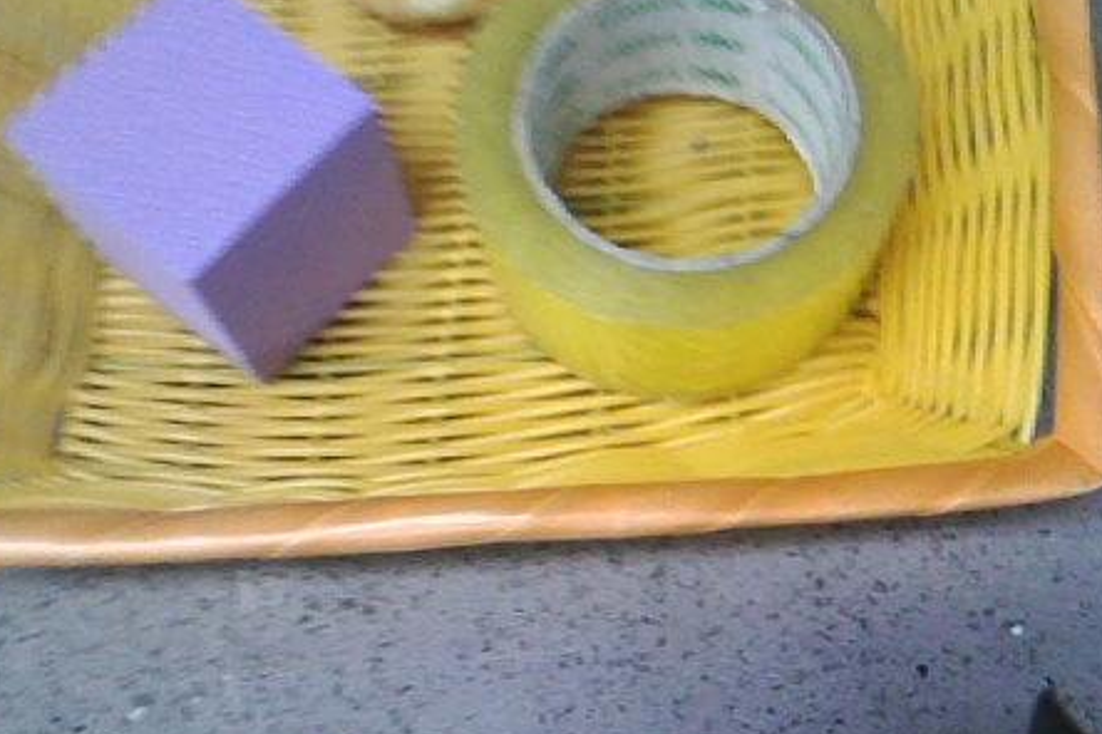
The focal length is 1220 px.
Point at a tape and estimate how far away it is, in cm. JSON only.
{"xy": [738, 18], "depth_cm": 31.3}
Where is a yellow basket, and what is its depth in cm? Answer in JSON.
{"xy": [65, 427], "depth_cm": 31.3}
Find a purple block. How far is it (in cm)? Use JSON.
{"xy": [224, 167], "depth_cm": 27.3}
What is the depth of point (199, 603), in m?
0.315
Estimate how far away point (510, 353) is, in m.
0.325
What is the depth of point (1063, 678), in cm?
30.7
